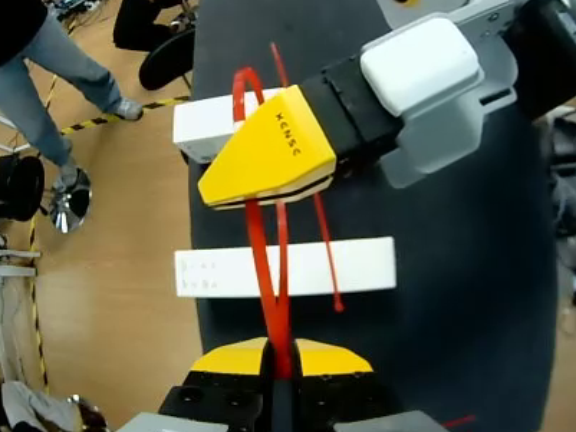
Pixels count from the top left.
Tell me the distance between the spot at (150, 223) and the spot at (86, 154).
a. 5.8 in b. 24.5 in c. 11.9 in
b
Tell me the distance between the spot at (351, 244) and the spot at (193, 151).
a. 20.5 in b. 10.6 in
b
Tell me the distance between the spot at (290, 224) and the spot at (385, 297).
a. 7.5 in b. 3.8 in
a
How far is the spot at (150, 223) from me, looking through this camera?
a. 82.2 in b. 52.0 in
b
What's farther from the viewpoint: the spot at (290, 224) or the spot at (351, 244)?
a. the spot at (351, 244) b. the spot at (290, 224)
b
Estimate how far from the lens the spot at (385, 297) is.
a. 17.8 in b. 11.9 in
a
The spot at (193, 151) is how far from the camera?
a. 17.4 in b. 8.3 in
a
